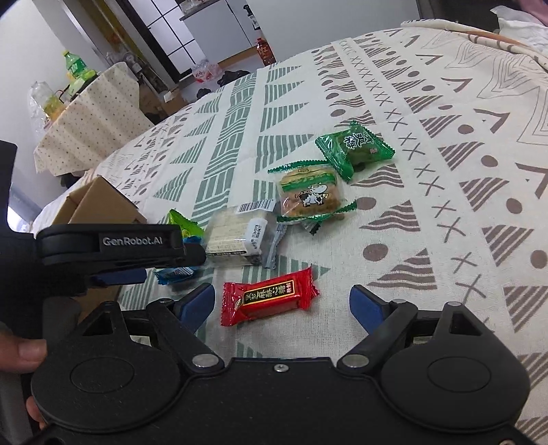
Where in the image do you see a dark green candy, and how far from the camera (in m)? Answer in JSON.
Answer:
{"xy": [354, 150], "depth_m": 0.204}

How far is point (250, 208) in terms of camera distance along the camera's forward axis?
0.698 ft

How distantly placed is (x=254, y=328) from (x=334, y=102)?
0.275 meters

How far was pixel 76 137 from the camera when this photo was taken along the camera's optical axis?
67.7 centimetres

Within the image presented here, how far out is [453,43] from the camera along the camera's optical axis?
247 millimetres

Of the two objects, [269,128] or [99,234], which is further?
[269,128]

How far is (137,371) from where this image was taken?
0.046m

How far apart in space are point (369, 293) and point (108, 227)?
0.133 m

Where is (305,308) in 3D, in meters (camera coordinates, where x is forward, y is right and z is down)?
(0.159, 0.016, 0.054)

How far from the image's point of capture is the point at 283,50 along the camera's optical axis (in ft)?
4.098

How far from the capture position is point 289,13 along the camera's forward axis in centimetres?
104.5

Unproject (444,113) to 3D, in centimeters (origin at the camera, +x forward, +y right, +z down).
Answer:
(20.8, 17.0, -11.7)

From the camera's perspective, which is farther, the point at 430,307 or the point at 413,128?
the point at 413,128

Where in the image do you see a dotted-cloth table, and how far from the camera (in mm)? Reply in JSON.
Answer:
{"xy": [89, 119], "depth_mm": 683}

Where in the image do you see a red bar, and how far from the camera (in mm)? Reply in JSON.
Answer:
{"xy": [269, 301], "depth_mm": 163}

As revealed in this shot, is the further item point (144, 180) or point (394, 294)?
point (144, 180)

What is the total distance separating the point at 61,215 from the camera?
29.6 centimetres

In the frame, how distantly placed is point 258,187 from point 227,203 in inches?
1.43

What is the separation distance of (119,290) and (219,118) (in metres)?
0.329

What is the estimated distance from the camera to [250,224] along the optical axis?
0.196 m
